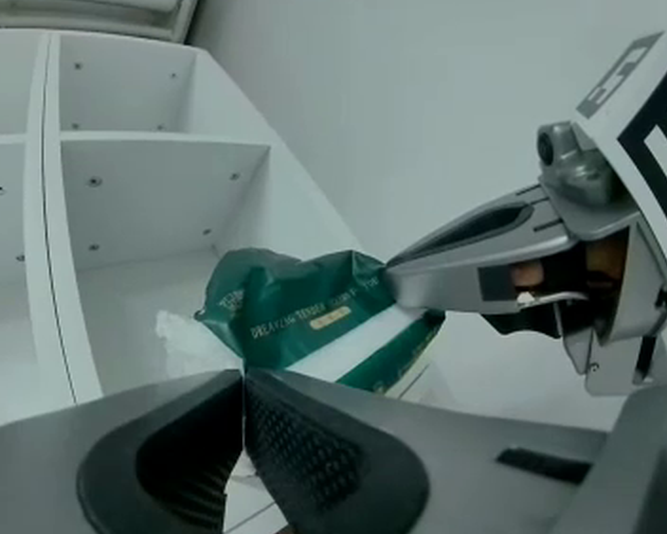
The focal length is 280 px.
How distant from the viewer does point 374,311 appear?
0.18 meters

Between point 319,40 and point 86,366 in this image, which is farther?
point 319,40

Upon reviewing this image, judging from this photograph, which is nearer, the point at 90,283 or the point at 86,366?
the point at 86,366

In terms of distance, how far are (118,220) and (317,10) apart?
73.7 centimetres

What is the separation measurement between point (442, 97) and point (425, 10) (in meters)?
0.19

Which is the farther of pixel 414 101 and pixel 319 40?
pixel 319 40

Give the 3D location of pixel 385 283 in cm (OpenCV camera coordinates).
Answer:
(3.3, 1.0, 18.8)

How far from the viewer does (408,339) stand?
0.18m

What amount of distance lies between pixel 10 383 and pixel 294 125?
0.83 m

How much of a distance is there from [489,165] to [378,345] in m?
0.48

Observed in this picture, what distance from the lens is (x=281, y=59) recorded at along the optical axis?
70.7 centimetres

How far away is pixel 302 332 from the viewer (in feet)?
0.48

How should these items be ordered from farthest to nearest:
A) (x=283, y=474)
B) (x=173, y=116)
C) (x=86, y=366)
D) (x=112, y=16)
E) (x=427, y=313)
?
(x=112, y=16) > (x=173, y=116) > (x=427, y=313) > (x=86, y=366) > (x=283, y=474)

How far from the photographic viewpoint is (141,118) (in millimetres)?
441

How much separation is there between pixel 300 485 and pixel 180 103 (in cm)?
63.1

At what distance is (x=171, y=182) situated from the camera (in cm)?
29.3

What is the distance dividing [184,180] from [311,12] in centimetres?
66.6

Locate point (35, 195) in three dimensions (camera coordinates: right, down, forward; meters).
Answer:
(-0.206, -0.047, 0.126)

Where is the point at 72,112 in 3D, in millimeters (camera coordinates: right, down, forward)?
(-453, -280, 327)

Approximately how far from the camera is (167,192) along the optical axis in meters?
0.30

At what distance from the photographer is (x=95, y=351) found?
28.5 centimetres

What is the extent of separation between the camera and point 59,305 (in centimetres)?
11.5

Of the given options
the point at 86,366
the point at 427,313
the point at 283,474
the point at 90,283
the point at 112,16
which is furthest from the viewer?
the point at 112,16
